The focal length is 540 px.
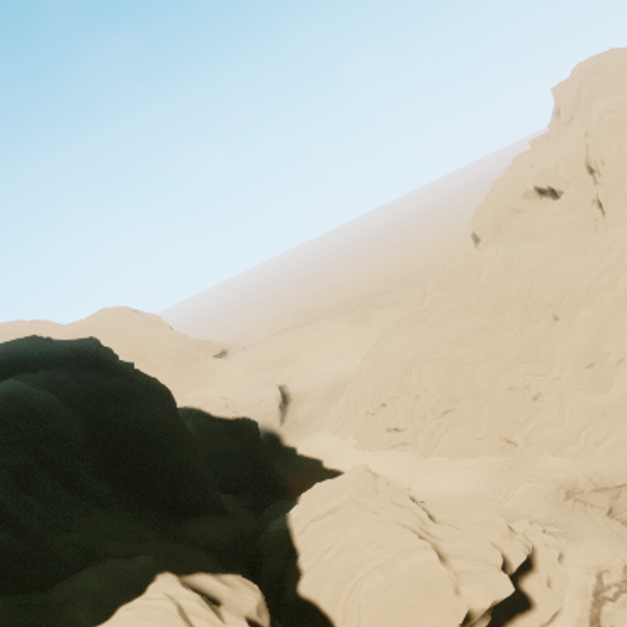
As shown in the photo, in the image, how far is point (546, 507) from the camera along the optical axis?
4409cm

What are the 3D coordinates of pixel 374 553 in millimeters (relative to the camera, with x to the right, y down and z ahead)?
(2741, 11815, 28241)

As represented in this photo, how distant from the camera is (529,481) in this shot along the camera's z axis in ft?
151

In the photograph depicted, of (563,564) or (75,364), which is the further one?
(75,364)

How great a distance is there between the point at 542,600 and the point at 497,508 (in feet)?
40.8

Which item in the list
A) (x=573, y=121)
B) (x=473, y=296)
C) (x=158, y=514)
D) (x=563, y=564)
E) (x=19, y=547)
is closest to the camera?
(x=19, y=547)

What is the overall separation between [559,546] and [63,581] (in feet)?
101

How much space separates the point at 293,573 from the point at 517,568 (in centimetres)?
1253

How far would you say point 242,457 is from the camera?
54.9 m

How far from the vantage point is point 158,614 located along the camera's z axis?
59.9 feet

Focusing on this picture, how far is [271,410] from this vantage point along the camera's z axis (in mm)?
73808

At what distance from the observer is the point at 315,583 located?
96.6ft

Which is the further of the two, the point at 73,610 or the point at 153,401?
the point at 153,401

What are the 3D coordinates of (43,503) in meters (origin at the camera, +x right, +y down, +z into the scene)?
(-13.30, 9.35, 25.20)

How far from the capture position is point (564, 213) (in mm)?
65703

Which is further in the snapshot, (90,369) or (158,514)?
(90,369)

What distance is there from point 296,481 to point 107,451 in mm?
26860

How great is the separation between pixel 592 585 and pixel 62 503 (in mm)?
30878

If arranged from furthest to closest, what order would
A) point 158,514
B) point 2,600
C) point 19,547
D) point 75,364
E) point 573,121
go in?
1. point 573,121
2. point 75,364
3. point 158,514
4. point 19,547
5. point 2,600

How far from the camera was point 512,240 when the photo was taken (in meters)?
64.3

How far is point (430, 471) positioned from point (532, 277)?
20.5 m

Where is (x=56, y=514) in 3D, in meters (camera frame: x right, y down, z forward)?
(-12.50, 9.73, 25.03)

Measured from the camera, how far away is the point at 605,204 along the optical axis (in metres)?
59.1
